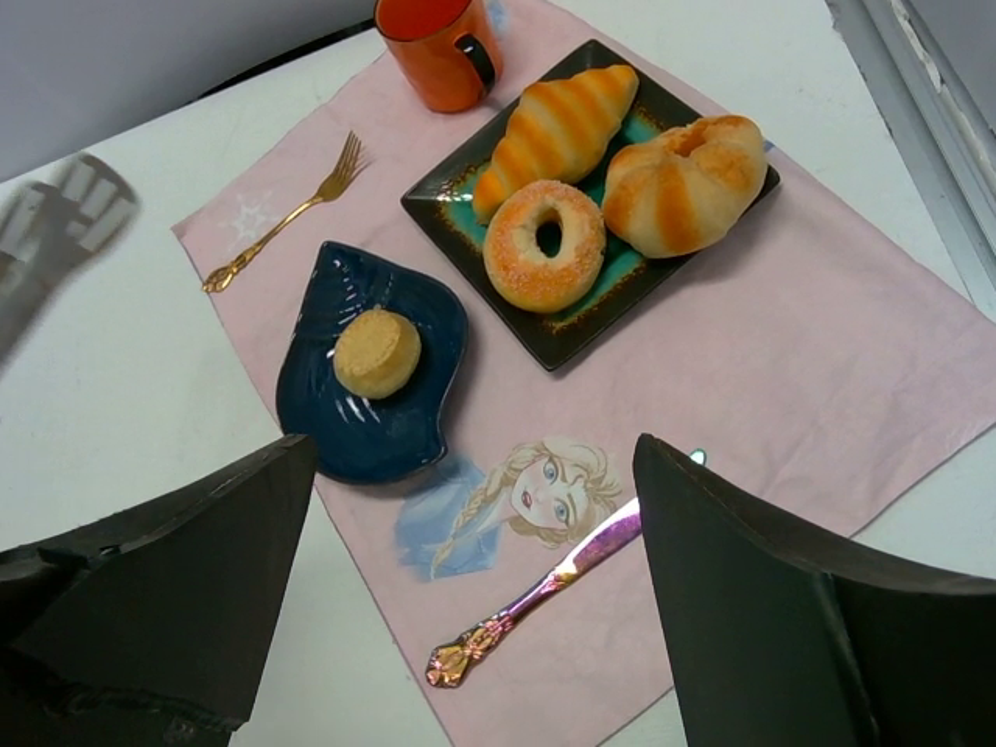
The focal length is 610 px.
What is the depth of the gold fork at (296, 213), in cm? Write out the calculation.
Real size ≈ 18.6 cm
Edge pixels: (219, 292), (360, 149)
Size in pixels = √((360 - 219)² + (292 - 149)²) = 201 px
Depth = focal length × real size / size in pixels = 610 × 18.6 / 201 = 56.4 cm
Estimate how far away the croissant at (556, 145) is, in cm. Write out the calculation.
Real size ≈ 7.3 cm
Edge pixels: (509, 119), (595, 166)
Size in pixels = √((595 - 509)² + (166 - 119)²) = 98 px
Depth = focal length × real size / size in pixels = 610 × 7.3 / 98 = 45.4 cm
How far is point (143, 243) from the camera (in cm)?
62.2
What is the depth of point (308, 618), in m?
0.433
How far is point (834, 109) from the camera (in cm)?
43.4
